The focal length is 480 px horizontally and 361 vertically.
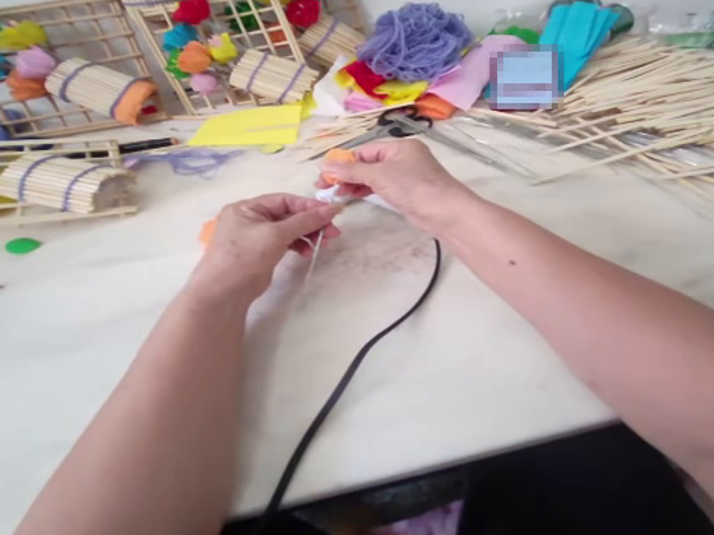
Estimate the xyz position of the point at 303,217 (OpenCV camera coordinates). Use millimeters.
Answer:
(-37, -48, 331)

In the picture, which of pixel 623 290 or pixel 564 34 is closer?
pixel 623 290

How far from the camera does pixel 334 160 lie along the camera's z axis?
334 mm

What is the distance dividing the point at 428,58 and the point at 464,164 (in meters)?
0.193

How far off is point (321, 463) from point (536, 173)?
13.75 inches

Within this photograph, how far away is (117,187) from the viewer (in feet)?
1.672

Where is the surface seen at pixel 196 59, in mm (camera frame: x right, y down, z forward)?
(-195, -331, 520)

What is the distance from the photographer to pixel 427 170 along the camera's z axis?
0.979 ft

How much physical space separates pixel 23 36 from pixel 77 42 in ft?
0.227

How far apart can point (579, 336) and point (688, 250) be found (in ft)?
0.541

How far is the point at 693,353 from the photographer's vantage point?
0.228 metres

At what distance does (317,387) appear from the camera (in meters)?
0.322

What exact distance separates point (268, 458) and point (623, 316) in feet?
0.696

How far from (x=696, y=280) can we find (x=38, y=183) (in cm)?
56.1

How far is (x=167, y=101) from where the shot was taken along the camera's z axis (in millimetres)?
639

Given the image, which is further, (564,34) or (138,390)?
(564,34)

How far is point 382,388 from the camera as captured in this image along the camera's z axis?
317mm

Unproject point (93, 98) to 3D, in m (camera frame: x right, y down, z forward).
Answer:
(-0.345, -0.291, 0.581)

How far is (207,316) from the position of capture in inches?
11.82

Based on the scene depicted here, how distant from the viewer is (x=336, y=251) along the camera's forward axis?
408 mm
